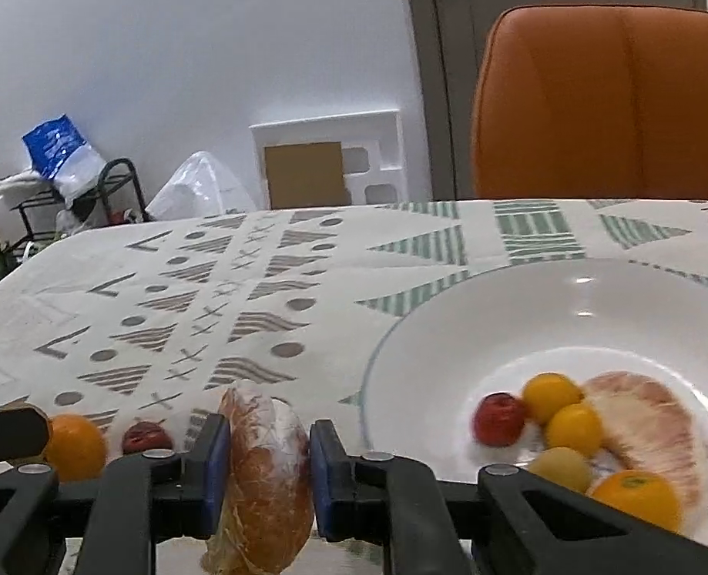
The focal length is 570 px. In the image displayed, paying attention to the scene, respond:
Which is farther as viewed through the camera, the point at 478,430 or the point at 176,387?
the point at 176,387

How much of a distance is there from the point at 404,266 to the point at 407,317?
0.123 meters

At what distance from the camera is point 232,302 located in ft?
1.273

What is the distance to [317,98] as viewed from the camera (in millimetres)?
1672

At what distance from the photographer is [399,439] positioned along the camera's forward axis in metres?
0.228

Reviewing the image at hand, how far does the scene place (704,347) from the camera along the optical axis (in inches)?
9.98

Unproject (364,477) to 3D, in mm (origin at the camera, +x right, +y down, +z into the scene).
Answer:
(2, 34, 99)

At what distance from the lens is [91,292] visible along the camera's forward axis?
1.455 ft

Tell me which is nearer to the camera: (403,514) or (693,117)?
(403,514)

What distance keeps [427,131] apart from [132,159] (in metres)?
1.009

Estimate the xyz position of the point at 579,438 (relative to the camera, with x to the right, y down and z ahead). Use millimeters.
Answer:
(95, 61, 220)

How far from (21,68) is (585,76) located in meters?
1.930

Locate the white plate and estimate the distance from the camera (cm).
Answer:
(642,299), 28.4 cm

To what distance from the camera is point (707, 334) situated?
25.5cm

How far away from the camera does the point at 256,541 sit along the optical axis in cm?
10.7

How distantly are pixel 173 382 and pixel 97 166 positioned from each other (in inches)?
68.54

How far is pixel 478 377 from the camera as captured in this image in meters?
0.282

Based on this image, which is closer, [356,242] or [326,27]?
[356,242]
